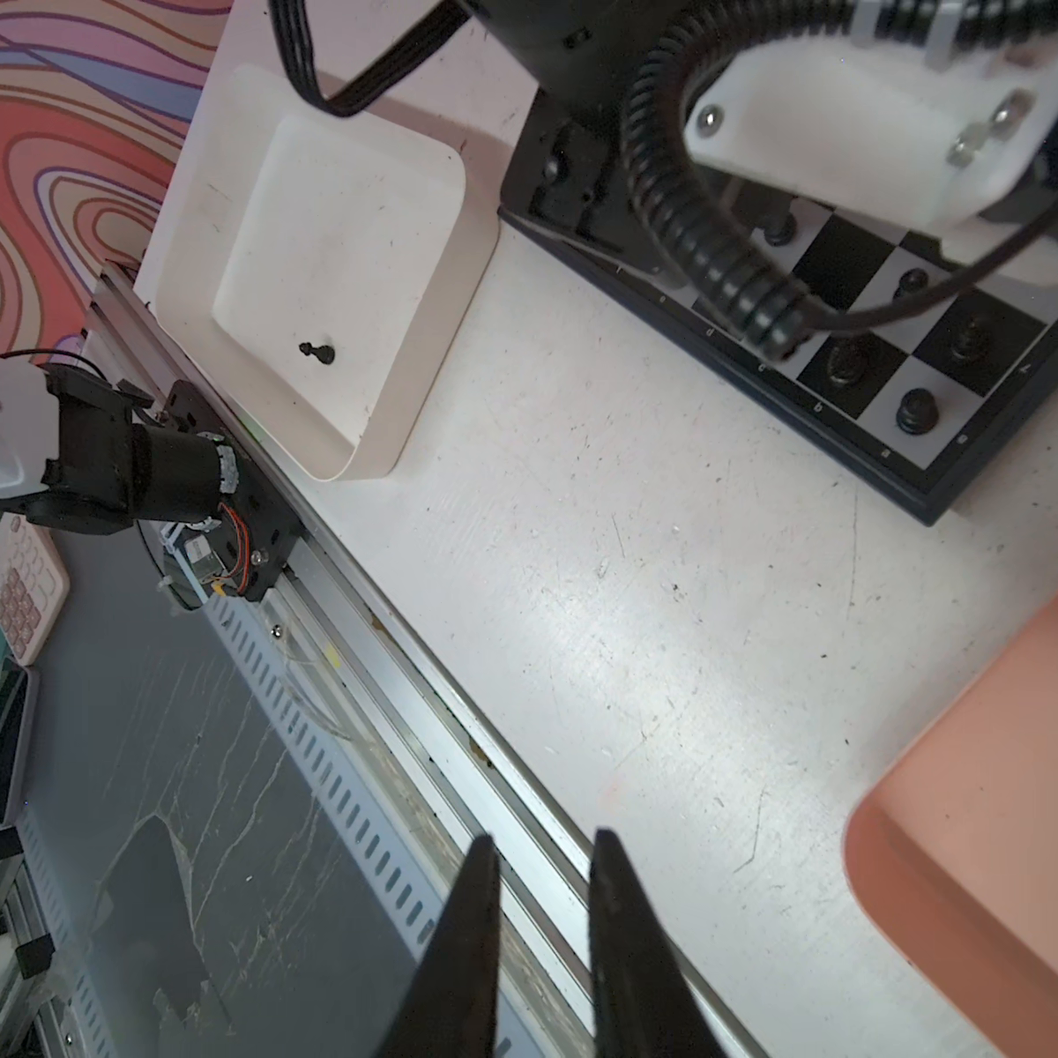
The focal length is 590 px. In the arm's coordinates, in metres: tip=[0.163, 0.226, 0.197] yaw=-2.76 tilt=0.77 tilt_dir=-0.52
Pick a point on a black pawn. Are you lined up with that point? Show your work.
Black pawn: pixel (917, 413)
Where the gripper would land if it went straight down: (759, 697)
Error right in the image ≈ 0.064 m
Error up in the image ≈ 0.099 m
Image right, in the arm's axes = (cos(yaw), sin(yaw)) = (cos(-2.76), sin(-2.76)) = (-0.928, -0.372)
Image up, in the arm's axes = (-sin(yaw), cos(yaw)) = (0.372, -0.928)
Move = error right × image right + error up × image up = 0.064 × (-0.928, -0.372) + 0.099 × (0.372, -0.928) = (-0.023, -0.116) m
New position = tip + move = (0.163, 0.226) + (-0.023, -0.116) = (0.140, 0.110) m
Length of the move = √((-0.023)² + (-0.116)²) = 0.118 m
Lined up (within 0.02 m)? 0.118 ≥ 0.02, so no
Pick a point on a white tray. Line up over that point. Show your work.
White tray: pixel (335, 236)
Where the gripper would land if it went straight down: (759, 697)
Error right in the image ≈ -0.266 m
Error up in the image ≈ 0.274 m
Image right, in the arm's axes = (cos(yaw), sin(yaw)) = (cos(-2.76), sin(-2.76)) = (-0.928, -0.372)
Image up, in the arm's axes = (-sin(yaw), cos(yaw)) = (0.372, -0.928)
Move = error right × image right + error up × image up = -0.266 × (-0.928, -0.372) + 0.274 × (0.372, -0.928) = (0.349, -0.155) m
New position = tip + move = (0.163, 0.226) + (0.349, -0.155) = (0.512, 0.071) m
Length of the move = √(0.349² + (-0.155)²) = 0.382 m
Lined up to begin with (within 0.02 m)? 0.382 ≥ 0.02, so no
